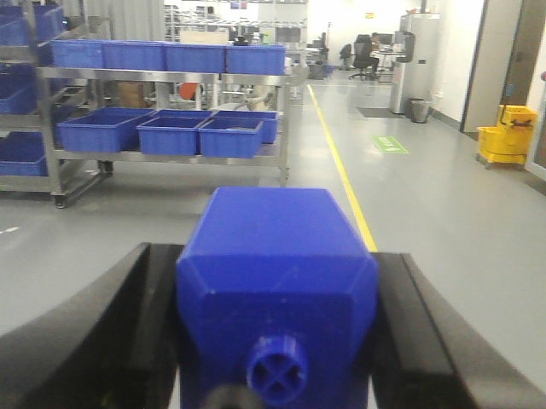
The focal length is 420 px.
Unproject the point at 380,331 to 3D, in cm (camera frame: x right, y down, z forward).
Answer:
(2.2, 2.8, 8.7)

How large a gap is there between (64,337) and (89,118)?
302.2 cm

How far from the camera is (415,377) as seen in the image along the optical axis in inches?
2.78

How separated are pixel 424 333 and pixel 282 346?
0.082 feet

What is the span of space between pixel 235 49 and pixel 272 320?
8.007ft

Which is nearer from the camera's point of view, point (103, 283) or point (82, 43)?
point (103, 283)

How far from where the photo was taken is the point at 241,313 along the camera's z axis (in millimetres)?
83

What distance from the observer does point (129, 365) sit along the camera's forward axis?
3.15 inches

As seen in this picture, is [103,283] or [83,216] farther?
[83,216]

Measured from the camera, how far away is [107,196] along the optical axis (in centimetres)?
293.4

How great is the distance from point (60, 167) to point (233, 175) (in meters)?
1.173

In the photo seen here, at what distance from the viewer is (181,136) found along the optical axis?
2470 millimetres

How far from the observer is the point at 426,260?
221.5 cm

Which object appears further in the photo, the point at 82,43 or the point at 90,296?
the point at 82,43

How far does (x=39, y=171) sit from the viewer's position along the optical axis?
2709 mm

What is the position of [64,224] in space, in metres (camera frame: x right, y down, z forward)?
(-1.126, 0.221, 2.520)

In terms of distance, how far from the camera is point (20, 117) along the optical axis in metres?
2.714

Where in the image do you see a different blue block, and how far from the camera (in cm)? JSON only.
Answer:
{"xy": [277, 280], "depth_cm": 8.4}
